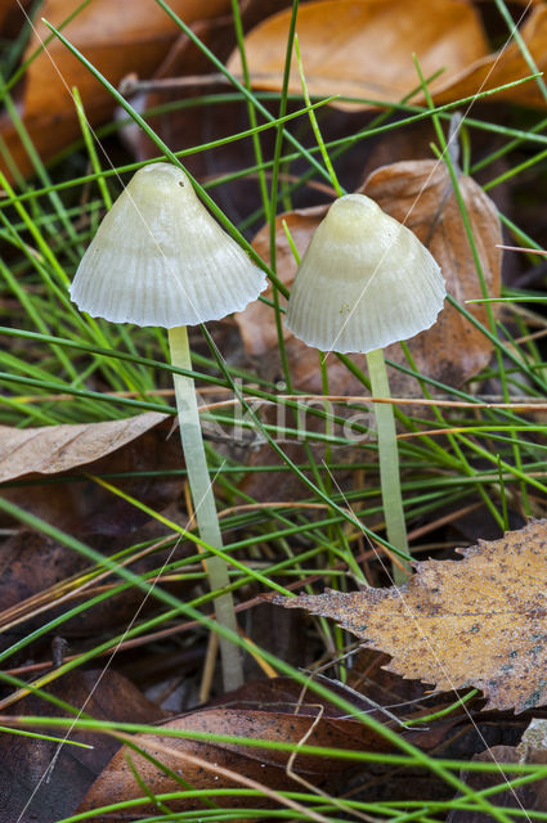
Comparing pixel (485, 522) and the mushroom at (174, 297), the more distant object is pixel (485, 522).
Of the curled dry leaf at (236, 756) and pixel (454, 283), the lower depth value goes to the curled dry leaf at (236, 756).
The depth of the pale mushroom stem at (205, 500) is 5.8 in.
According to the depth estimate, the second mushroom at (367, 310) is 5.3 in from the camera.
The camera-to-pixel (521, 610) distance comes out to 5.2 in.
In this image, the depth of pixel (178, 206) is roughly 5.2 in.
